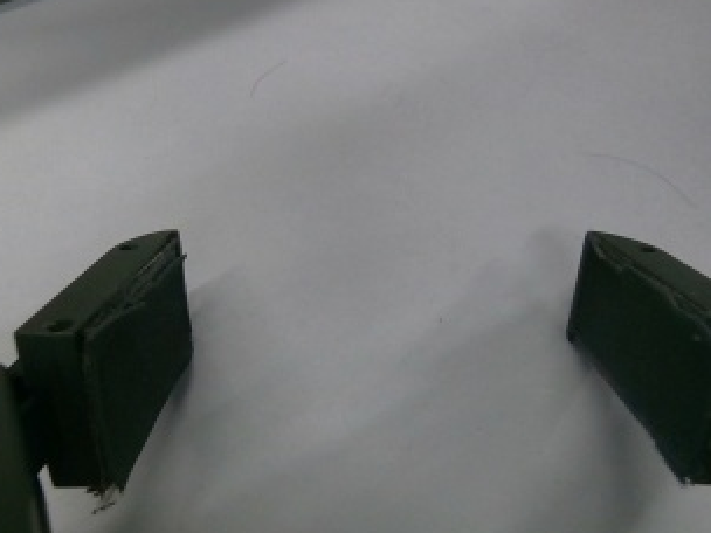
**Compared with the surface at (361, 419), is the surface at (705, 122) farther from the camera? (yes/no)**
Yes.

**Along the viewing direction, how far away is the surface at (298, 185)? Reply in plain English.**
Looking through the camera, the surface at (298, 185) is about 11.5 centimeters away.

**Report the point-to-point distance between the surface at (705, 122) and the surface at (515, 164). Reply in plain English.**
The distance from the surface at (705, 122) to the surface at (515, 164) is 5.2 centimeters.

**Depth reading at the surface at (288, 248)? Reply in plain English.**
The image puts the surface at (288, 248) at a depth of 10.8 centimeters.

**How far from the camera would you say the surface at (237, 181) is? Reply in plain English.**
From the lens, the surface at (237, 181) is about 11.6 centimeters away.

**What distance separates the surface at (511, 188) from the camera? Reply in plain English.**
Relative to the camera, the surface at (511, 188) sits at a depth of 11.7 centimeters.

